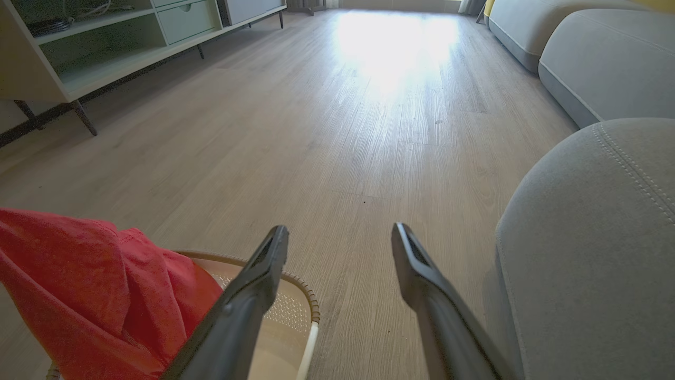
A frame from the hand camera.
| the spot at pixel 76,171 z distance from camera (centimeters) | 84.4 |
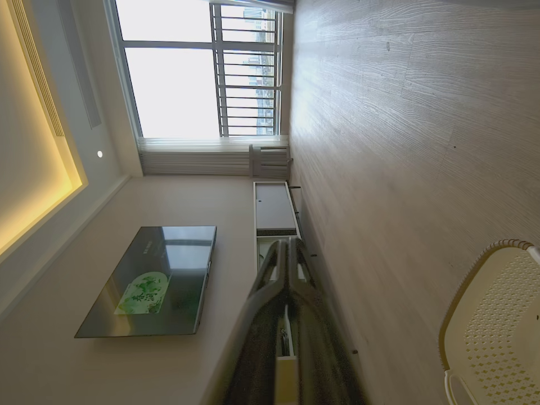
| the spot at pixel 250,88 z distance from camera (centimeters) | 387.9 |
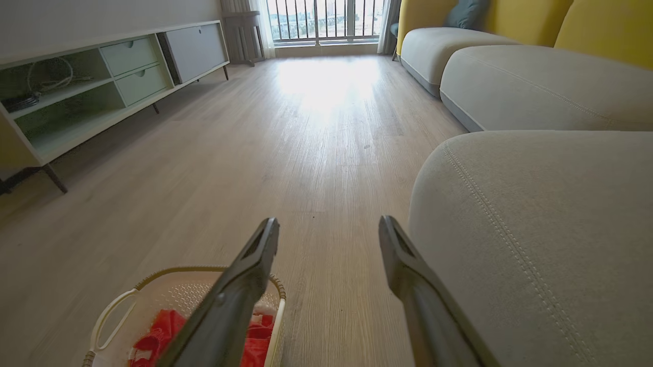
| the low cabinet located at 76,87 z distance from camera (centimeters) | 110.8 |
